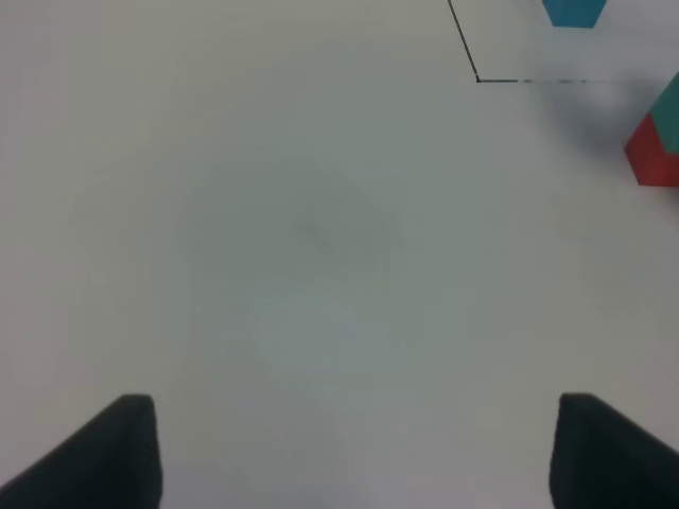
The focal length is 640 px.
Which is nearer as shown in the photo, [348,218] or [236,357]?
[236,357]

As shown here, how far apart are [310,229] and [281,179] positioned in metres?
0.05

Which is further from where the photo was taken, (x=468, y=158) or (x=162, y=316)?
(x=468, y=158)

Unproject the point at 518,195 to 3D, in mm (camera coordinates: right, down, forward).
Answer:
(131, -40, 471)

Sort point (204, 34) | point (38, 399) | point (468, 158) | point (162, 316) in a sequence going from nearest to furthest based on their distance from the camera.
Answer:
point (38, 399) → point (162, 316) → point (468, 158) → point (204, 34)

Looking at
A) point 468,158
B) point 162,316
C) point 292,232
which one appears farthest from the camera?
point 468,158

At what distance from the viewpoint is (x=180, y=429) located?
349mm

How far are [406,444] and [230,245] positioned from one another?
16.9 cm

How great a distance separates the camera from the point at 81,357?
1.213 ft

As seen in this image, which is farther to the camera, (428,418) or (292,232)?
(292,232)

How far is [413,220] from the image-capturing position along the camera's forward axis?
0.45 meters

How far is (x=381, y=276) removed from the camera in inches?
16.54

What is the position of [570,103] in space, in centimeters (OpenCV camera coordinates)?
(19.1, -12.1, 53.5)

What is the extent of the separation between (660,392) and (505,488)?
0.12 meters

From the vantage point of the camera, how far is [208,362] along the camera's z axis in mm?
375

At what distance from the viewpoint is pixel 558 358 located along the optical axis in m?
0.40

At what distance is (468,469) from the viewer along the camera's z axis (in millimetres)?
352

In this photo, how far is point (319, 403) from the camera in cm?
36.6

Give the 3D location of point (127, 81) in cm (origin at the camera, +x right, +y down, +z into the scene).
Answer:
(-16.3, -13.2, 50.5)

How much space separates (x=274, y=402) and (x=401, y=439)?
2.90 inches

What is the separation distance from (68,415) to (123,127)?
0.22 metres

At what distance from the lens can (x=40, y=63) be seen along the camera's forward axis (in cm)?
50.8

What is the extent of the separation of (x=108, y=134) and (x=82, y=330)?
6.33 inches
